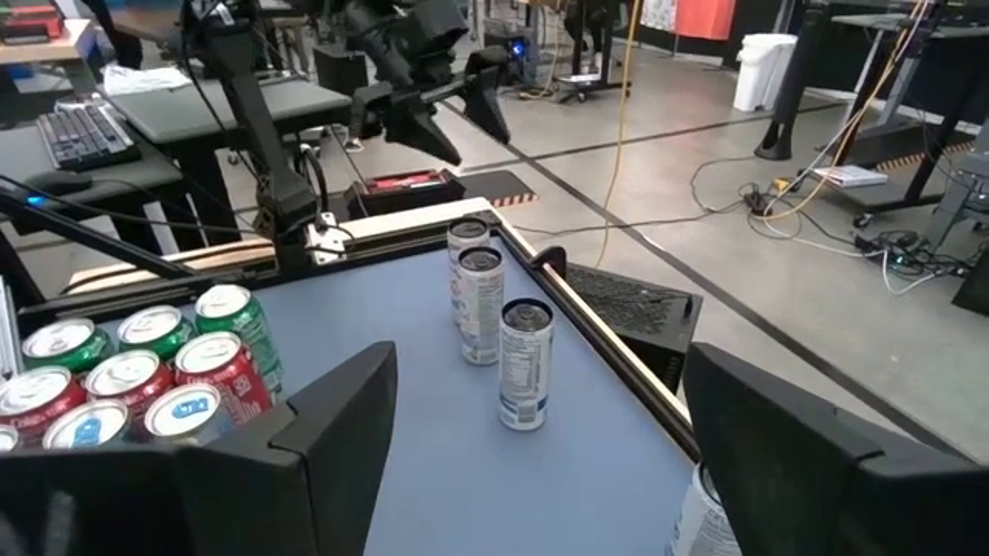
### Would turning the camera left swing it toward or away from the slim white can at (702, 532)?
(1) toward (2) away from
2

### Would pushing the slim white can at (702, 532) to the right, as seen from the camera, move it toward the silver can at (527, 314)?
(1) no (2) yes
1

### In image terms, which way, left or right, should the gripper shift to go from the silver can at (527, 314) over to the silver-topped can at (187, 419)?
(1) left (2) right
1

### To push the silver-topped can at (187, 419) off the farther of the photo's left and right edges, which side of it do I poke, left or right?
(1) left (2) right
1

